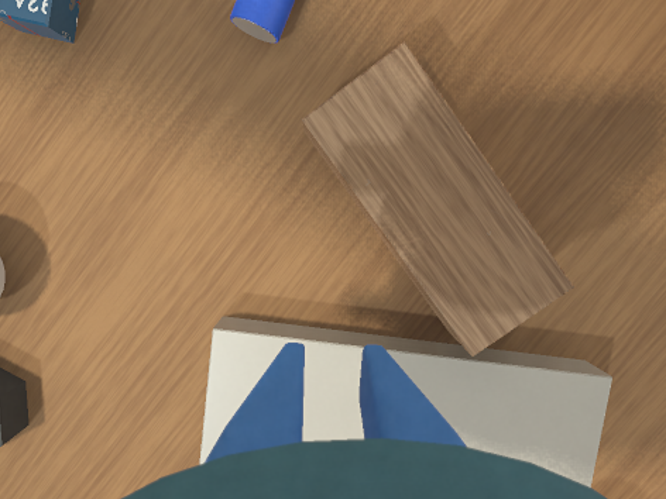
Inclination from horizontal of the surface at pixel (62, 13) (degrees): 90°
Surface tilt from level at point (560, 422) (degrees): 0°
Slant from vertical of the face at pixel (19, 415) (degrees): 0°
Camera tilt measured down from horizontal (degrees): 84°
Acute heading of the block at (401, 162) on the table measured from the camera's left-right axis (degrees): 54°
